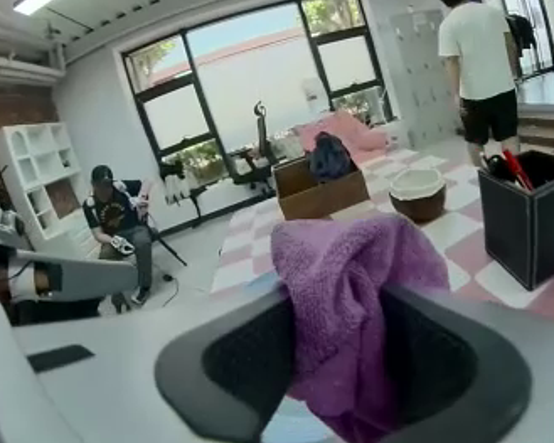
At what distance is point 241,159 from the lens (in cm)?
288.7

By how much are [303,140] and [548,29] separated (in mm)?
5584

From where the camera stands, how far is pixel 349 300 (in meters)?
0.087

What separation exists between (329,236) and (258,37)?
371.0cm

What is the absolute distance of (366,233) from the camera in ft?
0.300

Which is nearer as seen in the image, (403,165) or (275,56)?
(403,165)

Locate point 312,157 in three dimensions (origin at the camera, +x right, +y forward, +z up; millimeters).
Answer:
(75, 551, 141)

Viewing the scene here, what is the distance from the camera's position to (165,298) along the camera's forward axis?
2.134m

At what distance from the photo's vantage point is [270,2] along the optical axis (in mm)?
2673

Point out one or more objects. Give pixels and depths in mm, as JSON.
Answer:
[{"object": "purple cloth", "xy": [351, 282], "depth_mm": 89}]

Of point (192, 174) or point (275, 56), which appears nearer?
point (275, 56)

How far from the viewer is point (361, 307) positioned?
0.088 m

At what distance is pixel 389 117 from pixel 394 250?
3785 mm

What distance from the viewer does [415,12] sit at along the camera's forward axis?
2.166m

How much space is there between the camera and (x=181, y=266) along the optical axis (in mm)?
2584

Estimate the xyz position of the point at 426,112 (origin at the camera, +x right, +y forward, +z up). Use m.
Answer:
(1.875, 2.623, 1.356)

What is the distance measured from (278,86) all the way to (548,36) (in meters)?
5.457

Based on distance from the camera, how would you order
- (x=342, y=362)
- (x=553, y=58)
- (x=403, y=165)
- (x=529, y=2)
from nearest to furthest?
(x=342, y=362), (x=403, y=165), (x=529, y=2), (x=553, y=58)
